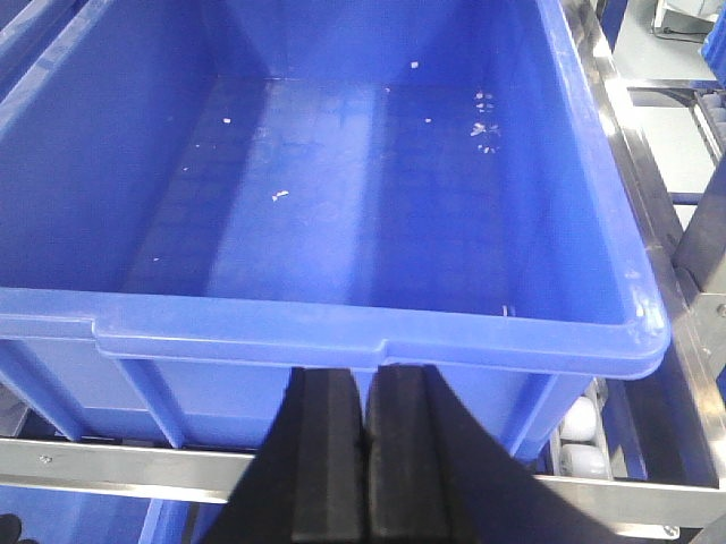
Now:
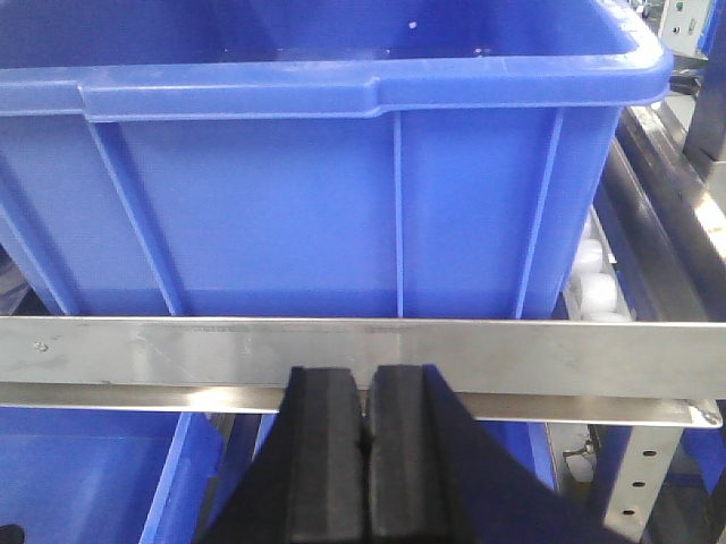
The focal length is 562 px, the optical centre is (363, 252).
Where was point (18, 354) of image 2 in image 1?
[24, 465]
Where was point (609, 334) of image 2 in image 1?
[585, 491]
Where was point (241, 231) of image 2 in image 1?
[243, 399]
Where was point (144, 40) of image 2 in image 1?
[138, 106]
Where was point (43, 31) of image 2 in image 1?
[39, 154]
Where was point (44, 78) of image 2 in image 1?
[56, 311]
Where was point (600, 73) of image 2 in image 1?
[599, 354]
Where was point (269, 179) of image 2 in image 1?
[274, 373]
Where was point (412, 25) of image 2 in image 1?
[414, 65]
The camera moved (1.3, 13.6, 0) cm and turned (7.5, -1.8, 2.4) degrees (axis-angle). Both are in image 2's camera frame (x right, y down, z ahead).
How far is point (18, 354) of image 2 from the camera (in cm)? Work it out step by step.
Same point in image 1: (24, 465)
Lens distortion: small
Corrected for the turn = (24, 465) rotated by (-7.5, 1.8, -2.4) degrees = (39, 564)
Shift in y = 564 - 354 = 210 px
Pixels from centre = 564 - 252 = 312 px
Depth = (focal length * move down - pixels from centre * move ahead) / shift = (562 * 13.6 - 312 * 0) / 210 = (7643.2 - 0) / 210 = 7643.2 / 210 = 36.4 cm
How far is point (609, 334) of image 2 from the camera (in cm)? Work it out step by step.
Same point in image 1: (585, 491)
Lens distortion: small
Corrected for the turn = (585, 491) rotated by (-7.5, 1.8, -2.4) degrees = (634, 577)
Shift in y = 577 - 334 = 243 px
Pixels from centre = 577 - 252 = 325 px
Depth = (focal length * move down - pixels from centre * move ahead) / shift = (562 * 13.6 - 325 * 0) / 243 = (7643.2 - 0) / 243 = 7643.2 / 243 = 31.5 cm
